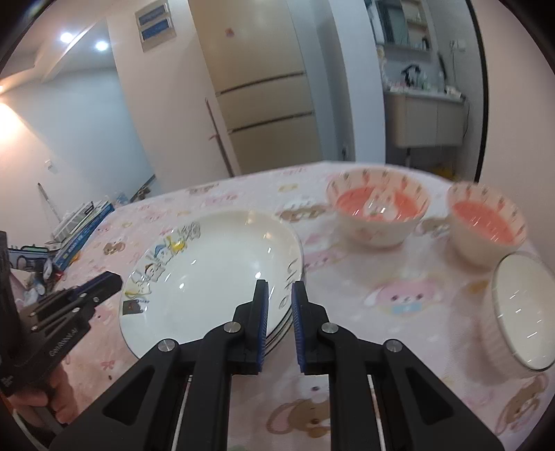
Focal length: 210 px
### Camera-to-surface at (365, 269) range?
8.4 inches

### Let me know the depth of the surface at (249, 129).
43.8 inches

### What distance separates the surface at (319, 164) from the surface at (270, 196)?
5.8 inches

### Guess how far the surface at (184, 89) is from the lens.
51.0 inches

### How much distance separates the camera from the surface at (270, 196)?
14.9 inches

